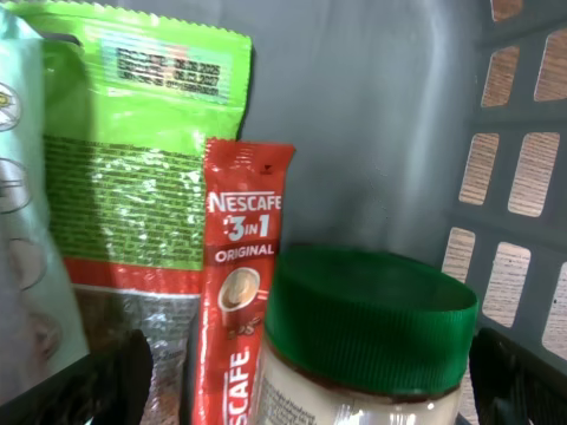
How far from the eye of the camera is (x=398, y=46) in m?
0.145

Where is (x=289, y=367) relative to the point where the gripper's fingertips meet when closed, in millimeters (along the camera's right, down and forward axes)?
(-5, 8, 8)

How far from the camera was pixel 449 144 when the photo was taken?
0.483ft

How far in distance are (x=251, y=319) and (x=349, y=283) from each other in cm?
4.9

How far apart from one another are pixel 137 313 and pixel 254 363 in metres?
0.046

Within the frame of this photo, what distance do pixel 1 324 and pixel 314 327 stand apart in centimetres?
6.9

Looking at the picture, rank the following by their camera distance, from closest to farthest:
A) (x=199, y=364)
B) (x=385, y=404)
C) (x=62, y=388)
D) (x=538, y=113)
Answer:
1. (x=62, y=388)
2. (x=385, y=404)
3. (x=538, y=113)
4. (x=199, y=364)

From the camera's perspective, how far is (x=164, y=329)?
132 mm

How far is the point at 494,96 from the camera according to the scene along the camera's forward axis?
0.437 ft

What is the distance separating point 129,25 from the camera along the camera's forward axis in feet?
0.395

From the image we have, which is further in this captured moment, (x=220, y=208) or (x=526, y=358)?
(x=220, y=208)

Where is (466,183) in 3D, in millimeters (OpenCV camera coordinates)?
(70, -11, 141)

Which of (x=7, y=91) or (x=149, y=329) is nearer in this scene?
(x=7, y=91)

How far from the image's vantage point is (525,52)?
0.122 meters

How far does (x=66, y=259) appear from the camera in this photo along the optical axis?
0.125 m

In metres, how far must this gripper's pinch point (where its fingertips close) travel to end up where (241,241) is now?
0.050

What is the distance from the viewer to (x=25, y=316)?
92 millimetres

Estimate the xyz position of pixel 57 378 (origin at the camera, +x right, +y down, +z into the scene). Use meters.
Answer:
(-0.040, 0.030, 0.072)

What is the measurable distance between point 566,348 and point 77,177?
0.283 meters

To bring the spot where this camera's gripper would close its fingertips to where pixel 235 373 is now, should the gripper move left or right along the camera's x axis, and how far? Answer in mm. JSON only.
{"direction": "left", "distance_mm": 24}

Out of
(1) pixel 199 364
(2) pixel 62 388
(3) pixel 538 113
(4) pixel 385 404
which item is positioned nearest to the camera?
(2) pixel 62 388

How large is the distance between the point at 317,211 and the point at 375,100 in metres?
0.049

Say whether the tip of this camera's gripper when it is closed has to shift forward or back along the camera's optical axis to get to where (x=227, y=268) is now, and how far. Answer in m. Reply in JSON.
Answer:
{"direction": "forward", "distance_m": 0.038}

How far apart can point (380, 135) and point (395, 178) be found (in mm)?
18

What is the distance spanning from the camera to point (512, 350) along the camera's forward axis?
0.247 feet

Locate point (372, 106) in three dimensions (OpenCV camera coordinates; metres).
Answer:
(0.035, -0.041, 0.147)

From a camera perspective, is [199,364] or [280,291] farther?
[199,364]
